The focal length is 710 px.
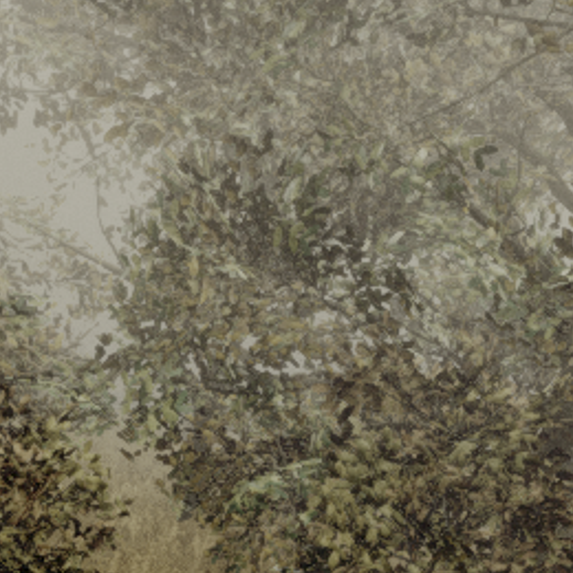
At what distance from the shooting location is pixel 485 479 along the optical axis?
686cm

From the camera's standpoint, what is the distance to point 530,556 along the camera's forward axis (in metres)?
5.70

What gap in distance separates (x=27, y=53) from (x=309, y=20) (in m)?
5.42

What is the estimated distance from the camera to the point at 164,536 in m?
8.59

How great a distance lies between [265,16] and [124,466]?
36.3ft

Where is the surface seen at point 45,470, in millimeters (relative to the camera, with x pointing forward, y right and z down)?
(4399, -1569, 1211)

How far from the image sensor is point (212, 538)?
914 cm

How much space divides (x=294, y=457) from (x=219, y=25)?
14.3 ft

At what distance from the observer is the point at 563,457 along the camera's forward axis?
5978 millimetres

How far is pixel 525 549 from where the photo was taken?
18.9 ft

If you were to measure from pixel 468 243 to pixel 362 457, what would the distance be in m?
1.96

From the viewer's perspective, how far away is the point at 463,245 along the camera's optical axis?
5.36 meters

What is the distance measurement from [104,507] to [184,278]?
2.50 metres

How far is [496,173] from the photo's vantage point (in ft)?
19.6

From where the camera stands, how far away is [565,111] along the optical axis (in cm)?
778

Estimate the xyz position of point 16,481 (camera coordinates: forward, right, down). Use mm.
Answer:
(4120, -1651, 1204)
